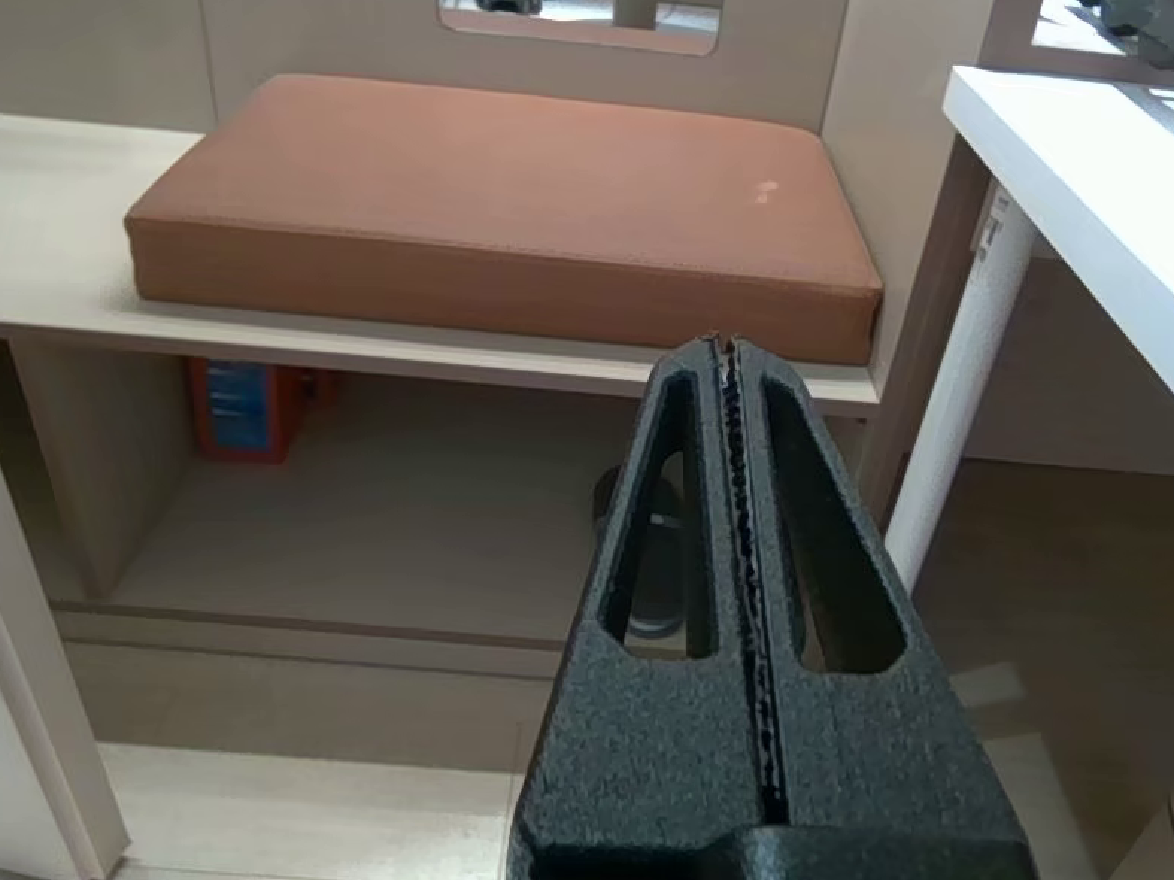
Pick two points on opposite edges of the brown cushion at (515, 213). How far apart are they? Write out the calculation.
Actual span ≈ 66.0 cm
Edge pixels: (159, 180), (863, 246)
Span in pixels = √((863 - 159)² + (246 - 180)²) = 707 px
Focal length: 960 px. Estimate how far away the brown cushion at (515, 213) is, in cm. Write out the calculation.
Distance from the camera = focal length × actual span / span in pixels = 960 × 66.0 / 707 = 89.6 cm
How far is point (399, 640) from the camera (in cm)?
106.7
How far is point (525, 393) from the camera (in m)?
1.366
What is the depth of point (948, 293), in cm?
79.2
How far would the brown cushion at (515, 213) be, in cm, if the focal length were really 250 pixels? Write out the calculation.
Distance from the camera = focal length × actual span / span in pixels = 250 × 66.0 / 707 = 23.3 cm
